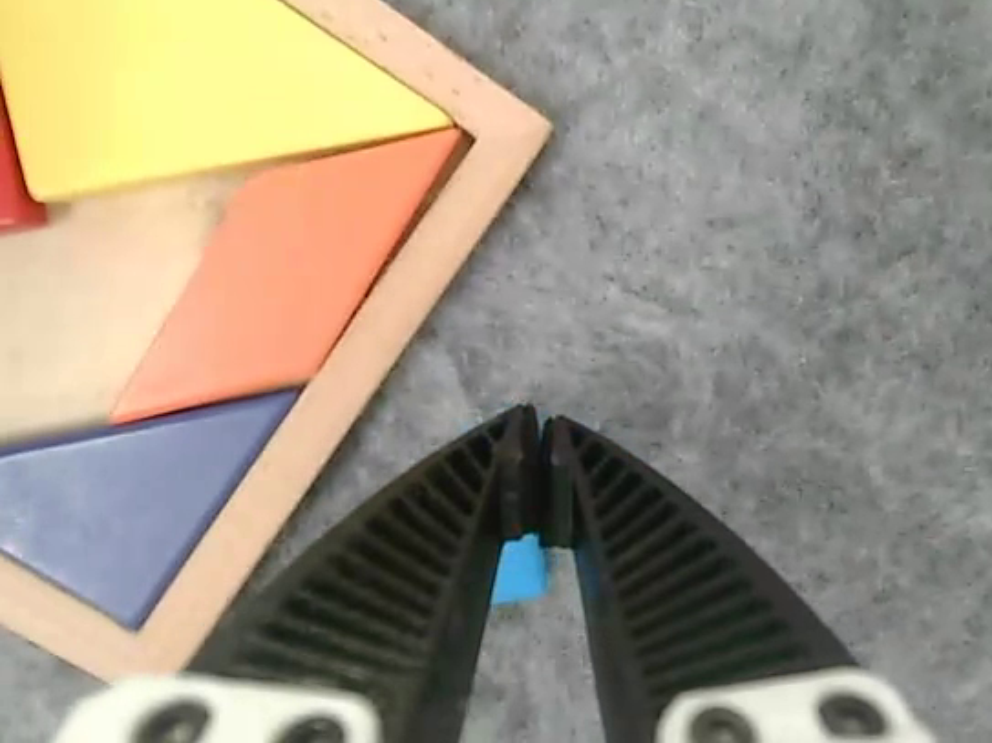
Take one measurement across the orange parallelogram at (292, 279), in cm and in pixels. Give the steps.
Actual span ≈ 2.8 cm
Edge pixels: (214, 228), (352, 318)
Span in the image = √((352 - 214)² + (318 - 228)²) = 165 px
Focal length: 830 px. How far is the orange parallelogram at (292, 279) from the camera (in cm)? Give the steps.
Depth = focal length × actual span / span in the image = 830 × 2.8 / 165 = 14.1 cm
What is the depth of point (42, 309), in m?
0.146
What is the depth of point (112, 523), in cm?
14.3
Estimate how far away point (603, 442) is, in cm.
12.1
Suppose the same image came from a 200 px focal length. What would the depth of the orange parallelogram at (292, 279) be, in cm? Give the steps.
Depth = focal length × actual span / span in the image = 200 × 2.8 / 165 = 3.4 cm
